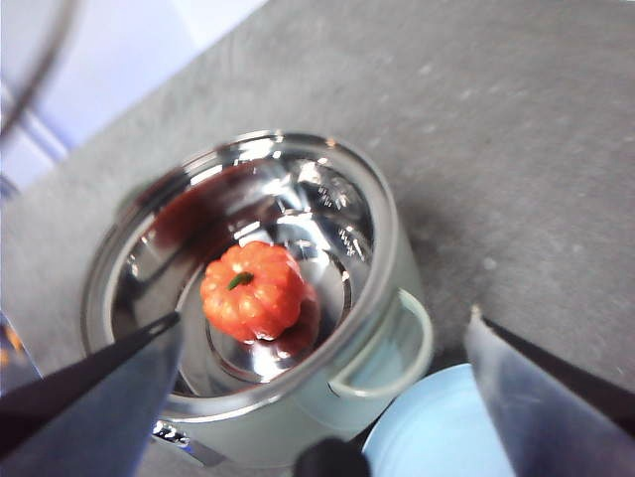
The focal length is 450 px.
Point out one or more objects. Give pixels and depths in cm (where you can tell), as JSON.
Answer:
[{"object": "orange pumpkin", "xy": [252, 290], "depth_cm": 32.6}, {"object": "blue plate", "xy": [438, 437], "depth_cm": 32.8}, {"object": "steamer", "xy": [387, 383]}]

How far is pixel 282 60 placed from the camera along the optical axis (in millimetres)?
705

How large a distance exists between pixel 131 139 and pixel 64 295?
0.274 m

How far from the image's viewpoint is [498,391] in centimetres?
11.2

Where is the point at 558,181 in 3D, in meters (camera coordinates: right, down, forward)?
(0.219, -0.052, 0.423)

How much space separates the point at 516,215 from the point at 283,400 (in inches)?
11.24

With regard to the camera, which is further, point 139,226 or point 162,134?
point 162,134

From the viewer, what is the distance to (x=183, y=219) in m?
0.389

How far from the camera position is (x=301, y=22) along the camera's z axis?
0.760 m

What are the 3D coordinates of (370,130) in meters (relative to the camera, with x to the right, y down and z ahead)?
(0.055, -0.129, 0.543)

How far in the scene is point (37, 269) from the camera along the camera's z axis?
22.52 inches

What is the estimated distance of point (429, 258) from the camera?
1.368 ft

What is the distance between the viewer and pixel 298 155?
13.85 inches

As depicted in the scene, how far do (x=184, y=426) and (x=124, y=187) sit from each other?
0.458 meters

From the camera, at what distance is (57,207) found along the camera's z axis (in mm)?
644

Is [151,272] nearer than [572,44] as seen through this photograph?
Yes

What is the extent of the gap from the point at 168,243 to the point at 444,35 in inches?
18.40
